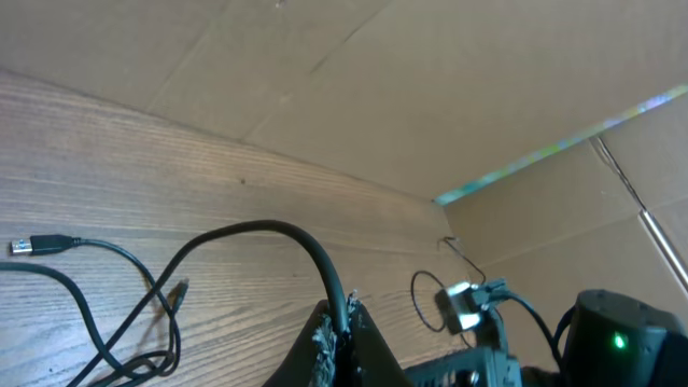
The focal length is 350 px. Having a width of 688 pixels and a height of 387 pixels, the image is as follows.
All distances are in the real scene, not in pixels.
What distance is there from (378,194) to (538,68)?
1.329 ft

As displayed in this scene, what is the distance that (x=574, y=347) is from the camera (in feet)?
0.90

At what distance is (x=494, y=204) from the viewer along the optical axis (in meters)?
1.00

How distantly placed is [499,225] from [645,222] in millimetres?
318

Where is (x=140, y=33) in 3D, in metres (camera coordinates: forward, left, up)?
(0.359, 0.210, 0.164)

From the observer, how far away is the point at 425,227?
36.93 inches

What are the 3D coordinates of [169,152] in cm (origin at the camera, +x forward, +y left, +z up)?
(45.1, 22.5, 5.3)

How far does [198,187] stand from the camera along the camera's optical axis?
0.46 metres

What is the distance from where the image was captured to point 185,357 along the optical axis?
0.35 metres

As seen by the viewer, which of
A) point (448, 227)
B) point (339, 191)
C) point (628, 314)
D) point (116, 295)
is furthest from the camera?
point (448, 227)

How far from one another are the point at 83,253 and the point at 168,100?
0.699 ft

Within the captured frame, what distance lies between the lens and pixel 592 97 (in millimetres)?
717

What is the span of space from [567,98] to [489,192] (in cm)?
36.8

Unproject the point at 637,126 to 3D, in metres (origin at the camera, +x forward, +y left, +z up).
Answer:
(0.813, -0.693, 0.157)

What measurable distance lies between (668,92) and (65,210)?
1141 mm

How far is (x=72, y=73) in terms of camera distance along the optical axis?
0.38m

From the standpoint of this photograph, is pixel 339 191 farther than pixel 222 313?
Yes

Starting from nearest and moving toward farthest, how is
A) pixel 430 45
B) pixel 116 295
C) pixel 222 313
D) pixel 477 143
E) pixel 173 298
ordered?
pixel 116 295 → pixel 173 298 → pixel 222 313 → pixel 430 45 → pixel 477 143

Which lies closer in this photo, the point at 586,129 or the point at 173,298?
the point at 173,298

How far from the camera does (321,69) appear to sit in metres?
0.47

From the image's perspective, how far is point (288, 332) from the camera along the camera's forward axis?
461mm

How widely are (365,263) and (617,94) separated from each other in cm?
64.2

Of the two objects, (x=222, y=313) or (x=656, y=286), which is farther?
(x=656, y=286)
